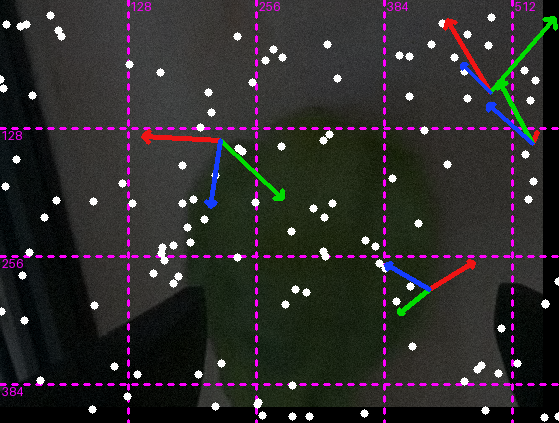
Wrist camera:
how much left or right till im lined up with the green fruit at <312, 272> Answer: 0.007 m left
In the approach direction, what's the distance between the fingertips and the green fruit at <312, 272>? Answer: ~0.017 m
